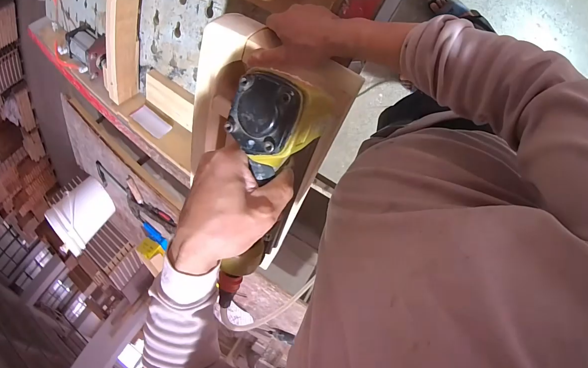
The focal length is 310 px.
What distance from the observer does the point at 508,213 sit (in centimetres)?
15.4

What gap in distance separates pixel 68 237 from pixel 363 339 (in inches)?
63.76

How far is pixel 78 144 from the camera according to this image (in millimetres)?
1301

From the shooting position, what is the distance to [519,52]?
0.581 ft

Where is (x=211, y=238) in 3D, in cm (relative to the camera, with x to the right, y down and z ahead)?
(-6.5, 4.3, 23.2)

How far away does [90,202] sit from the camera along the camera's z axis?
4.563 feet

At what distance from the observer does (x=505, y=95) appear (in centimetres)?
19.3

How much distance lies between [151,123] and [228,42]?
1.727 ft

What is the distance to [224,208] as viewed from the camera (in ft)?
0.760

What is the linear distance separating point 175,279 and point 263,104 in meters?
0.160

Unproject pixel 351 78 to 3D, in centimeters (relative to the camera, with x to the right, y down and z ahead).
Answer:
(6.8, -12.9, 35.7)

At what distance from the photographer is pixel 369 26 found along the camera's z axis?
10.97 inches

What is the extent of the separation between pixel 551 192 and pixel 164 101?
857 millimetres

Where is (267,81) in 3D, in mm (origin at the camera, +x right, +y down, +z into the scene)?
(-20, -71, 207)

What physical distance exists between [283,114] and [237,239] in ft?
0.342

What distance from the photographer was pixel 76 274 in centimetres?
970.0

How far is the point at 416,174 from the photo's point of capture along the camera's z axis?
275mm

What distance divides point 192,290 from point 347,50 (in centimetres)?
27.2
